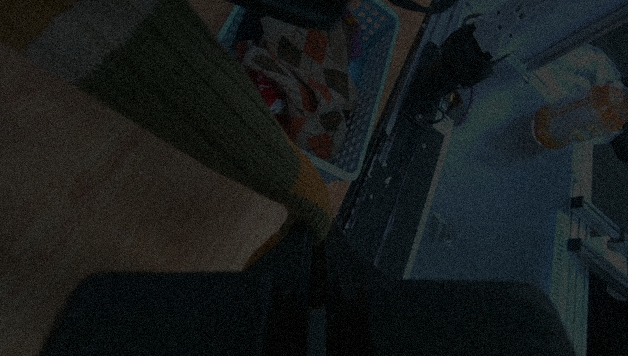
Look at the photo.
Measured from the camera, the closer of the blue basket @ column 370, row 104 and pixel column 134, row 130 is pixel column 134, row 130.
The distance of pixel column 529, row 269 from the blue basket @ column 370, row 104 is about 472 millimeters.
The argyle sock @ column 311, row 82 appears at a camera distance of 379 millimeters.
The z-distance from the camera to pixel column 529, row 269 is 614 millimeters.
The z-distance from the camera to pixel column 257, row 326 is 35 millimeters.
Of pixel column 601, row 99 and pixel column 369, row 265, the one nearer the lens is pixel column 369, row 265.
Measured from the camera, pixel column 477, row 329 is 31 millimeters away.
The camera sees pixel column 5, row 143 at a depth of 309 millimeters.
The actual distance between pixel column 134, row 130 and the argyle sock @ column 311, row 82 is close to 211 millimeters.
